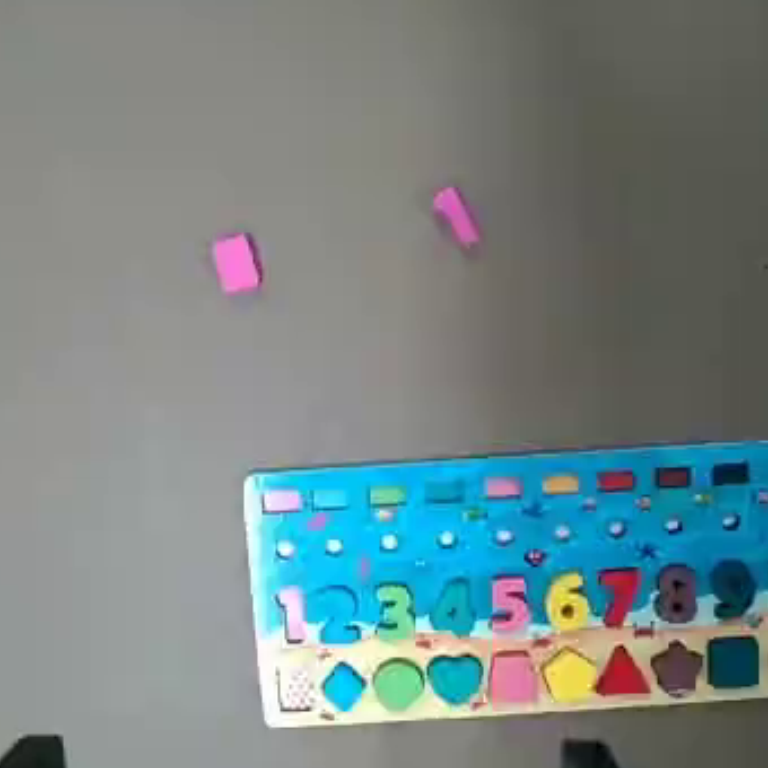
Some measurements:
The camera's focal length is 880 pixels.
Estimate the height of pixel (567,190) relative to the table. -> 0.0 centimeters
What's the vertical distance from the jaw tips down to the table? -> 43.7 centimeters
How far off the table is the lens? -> 58.5 centimeters
